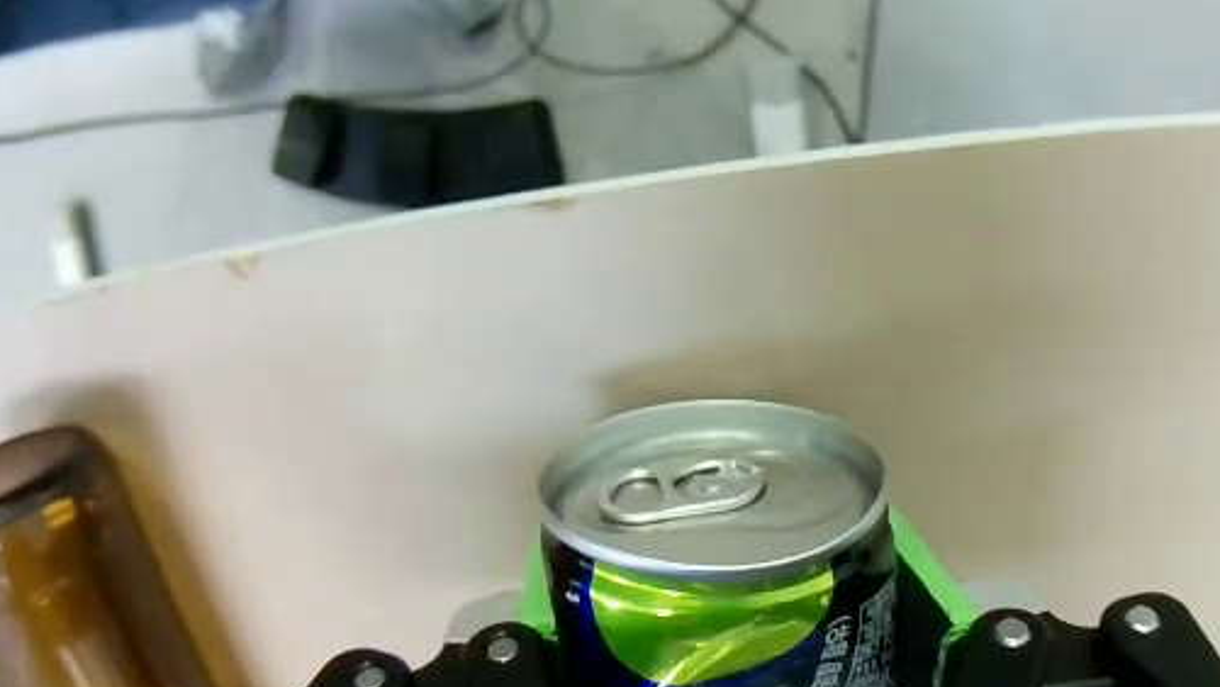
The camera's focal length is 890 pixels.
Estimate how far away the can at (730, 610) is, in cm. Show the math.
True size ≈ 4.6 cm
Edge pixels: (556, 614), (892, 608)
Size in pixels = √((892 − 556)² + (614 − 608)²) = 336 px
Depth = focal length × true size / size in pixels = 890 × 4.6 / 336 = 12.2 cm
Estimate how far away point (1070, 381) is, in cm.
14.8
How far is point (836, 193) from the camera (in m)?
0.140
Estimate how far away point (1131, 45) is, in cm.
89.1
